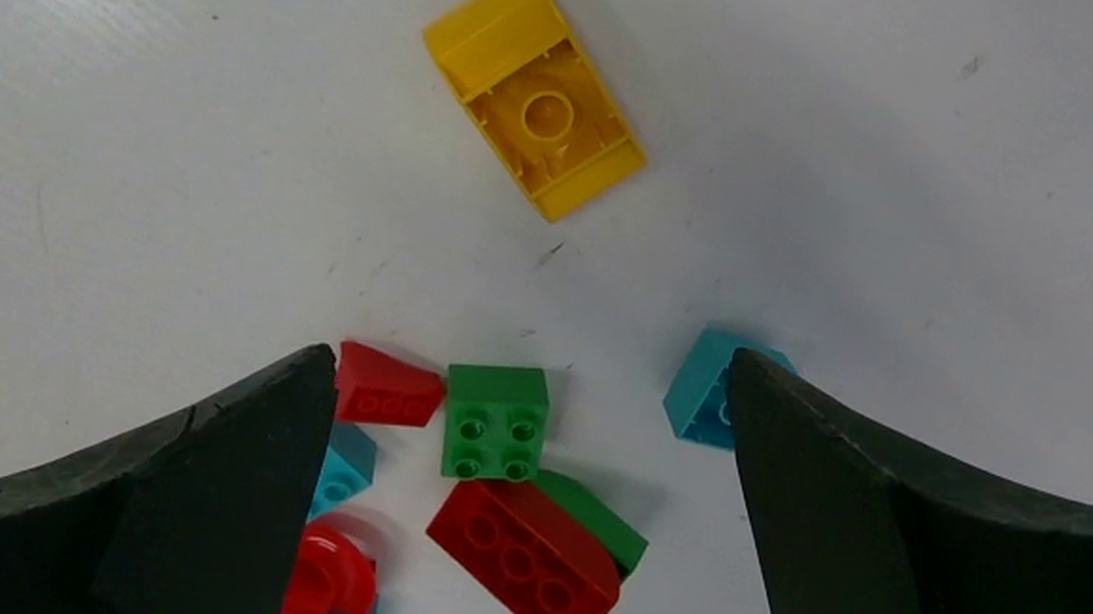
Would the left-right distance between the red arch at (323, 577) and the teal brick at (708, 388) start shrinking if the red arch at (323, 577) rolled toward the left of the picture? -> no
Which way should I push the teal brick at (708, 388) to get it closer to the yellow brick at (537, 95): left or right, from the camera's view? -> left
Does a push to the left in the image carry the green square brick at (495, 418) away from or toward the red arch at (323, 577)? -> toward
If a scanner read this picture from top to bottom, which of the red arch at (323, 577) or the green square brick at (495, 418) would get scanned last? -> the red arch
